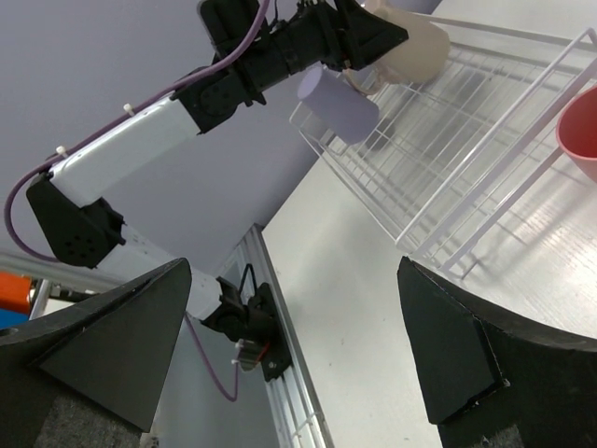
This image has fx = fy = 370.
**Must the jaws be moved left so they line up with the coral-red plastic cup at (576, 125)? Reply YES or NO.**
NO

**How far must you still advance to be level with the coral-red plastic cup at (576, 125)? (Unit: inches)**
About 8.0 inches

